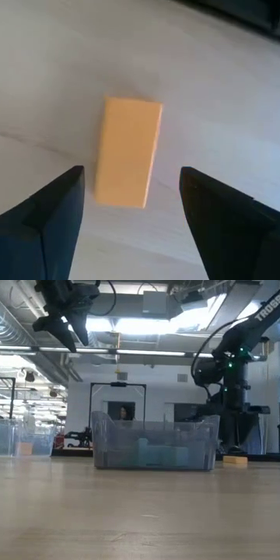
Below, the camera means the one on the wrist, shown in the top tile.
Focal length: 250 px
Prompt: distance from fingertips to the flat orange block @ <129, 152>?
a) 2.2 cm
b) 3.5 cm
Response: b

